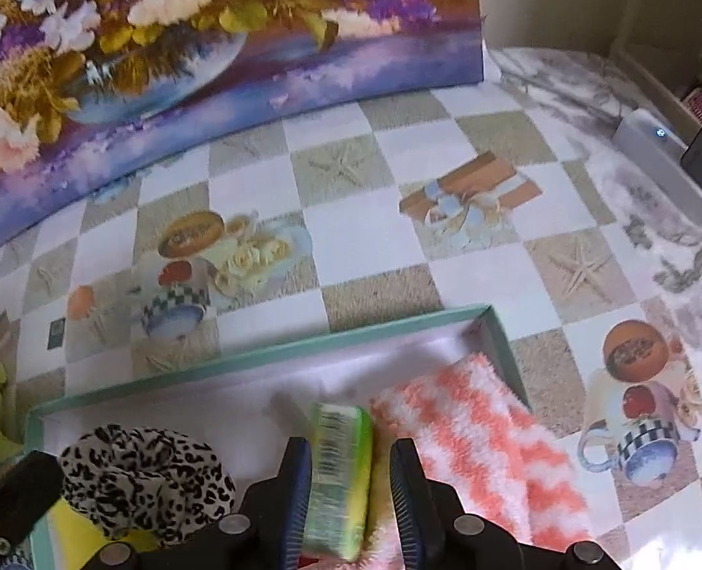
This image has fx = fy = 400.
In the actual world, the teal-rimmed white box at column 275, row 351 is how far from the surface at column 442, row 24? A rough figure will do.
299 mm
So is the blurred green sponge pack at column 343, row 484 further from the camera than 90 mm, would you say? Return a boolean.
True
Next: the leopard-print scrunchie at column 145, row 484 or the teal-rimmed white box at column 275, row 351, which is closer to the camera?
The leopard-print scrunchie
What's the distance to the surface at column 504, row 286 from the camera position? A rough figure will do.
228 mm
